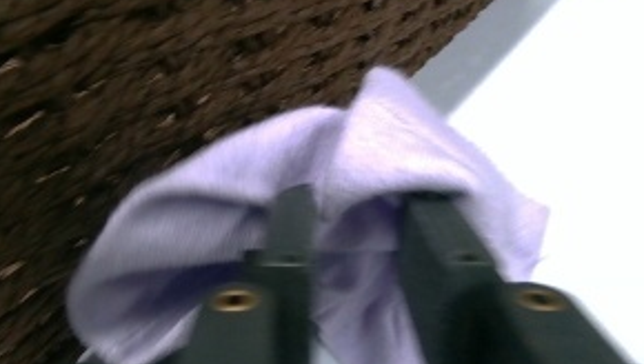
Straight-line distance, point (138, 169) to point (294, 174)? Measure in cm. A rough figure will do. I'd say 3 centimeters.
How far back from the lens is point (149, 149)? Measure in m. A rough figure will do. The camera is 0.10 meters from point (149, 149).
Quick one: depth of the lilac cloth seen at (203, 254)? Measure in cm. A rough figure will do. 9 centimeters or so.
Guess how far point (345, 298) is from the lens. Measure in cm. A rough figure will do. The depth is 12 centimeters.
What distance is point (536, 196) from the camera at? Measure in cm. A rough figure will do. I'd say 18 centimeters.
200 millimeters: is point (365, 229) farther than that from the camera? No.
